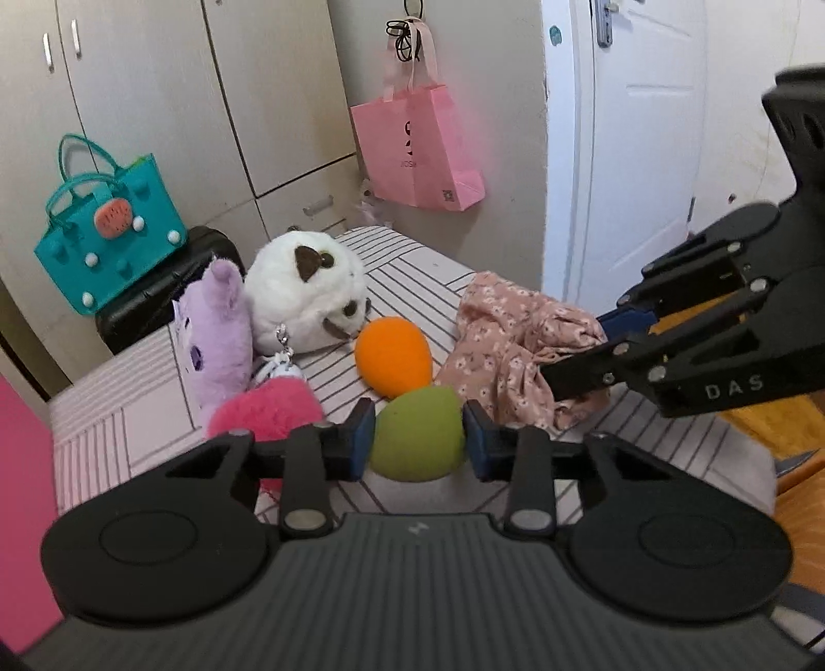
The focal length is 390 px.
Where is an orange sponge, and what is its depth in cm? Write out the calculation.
Pixel: (395, 356)
Endpoints: (356, 368), (428, 343)
Size in the image = √((428 - 356)² + (368 - 343)²) = 76 px
Actual size ≈ 4.0 cm
Depth = focal length · actual size / size in the image = 390 · 4.0 / 76 = 20.5 cm
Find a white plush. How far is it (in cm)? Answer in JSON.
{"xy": [304, 294], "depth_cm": 20.0}
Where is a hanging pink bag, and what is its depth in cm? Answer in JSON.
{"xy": [418, 150], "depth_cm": 76.6}
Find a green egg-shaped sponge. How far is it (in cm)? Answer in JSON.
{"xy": [413, 449], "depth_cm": 14.2}
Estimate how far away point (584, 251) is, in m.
0.821
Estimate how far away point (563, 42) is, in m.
0.497
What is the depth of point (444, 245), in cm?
100.8
